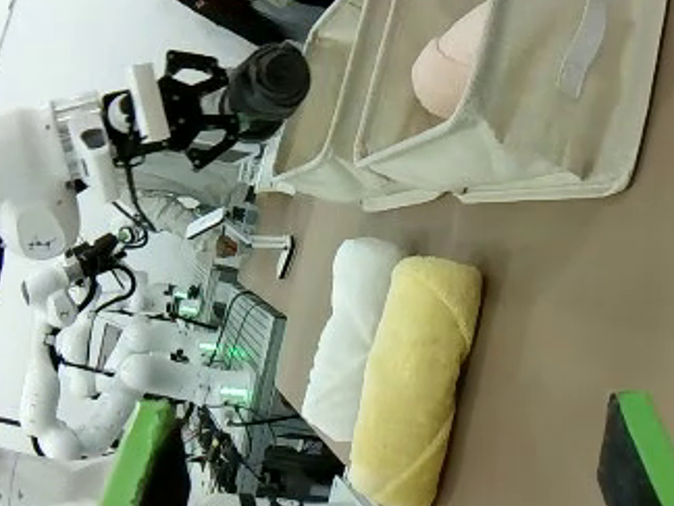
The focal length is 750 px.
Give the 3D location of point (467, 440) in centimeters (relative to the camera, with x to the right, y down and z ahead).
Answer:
(10.5, 15.5, 60.4)

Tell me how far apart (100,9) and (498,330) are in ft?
15.444

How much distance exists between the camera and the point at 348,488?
1.206 m

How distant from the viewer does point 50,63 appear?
456.6cm

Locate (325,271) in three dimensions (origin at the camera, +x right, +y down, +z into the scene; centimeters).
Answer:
(-1.8, 2.8, 114.7)

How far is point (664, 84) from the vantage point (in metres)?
0.454

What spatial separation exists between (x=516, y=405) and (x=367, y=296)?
0.257 metres

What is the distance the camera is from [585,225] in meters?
0.514

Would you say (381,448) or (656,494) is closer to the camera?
(656,494)

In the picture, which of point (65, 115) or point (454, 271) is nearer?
point (454, 271)

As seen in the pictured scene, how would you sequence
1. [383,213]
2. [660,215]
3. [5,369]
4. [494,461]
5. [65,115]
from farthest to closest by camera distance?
1. [5,369]
2. [383,213]
3. [65,115]
4. [494,461]
5. [660,215]

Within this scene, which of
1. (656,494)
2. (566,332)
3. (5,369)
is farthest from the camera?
(5,369)

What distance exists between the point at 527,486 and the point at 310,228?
2.737 feet

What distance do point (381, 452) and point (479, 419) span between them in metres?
0.087

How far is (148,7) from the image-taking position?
4.756 metres

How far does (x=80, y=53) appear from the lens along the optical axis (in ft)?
15.168

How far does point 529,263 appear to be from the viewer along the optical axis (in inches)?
22.73

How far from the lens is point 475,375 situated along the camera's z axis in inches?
24.37

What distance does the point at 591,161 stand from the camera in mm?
470

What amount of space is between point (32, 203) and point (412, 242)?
0.409 metres

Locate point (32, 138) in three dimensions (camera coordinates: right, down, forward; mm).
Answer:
(-310, -112, 720)

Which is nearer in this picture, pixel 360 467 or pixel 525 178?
pixel 525 178

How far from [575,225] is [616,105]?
98 millimetres
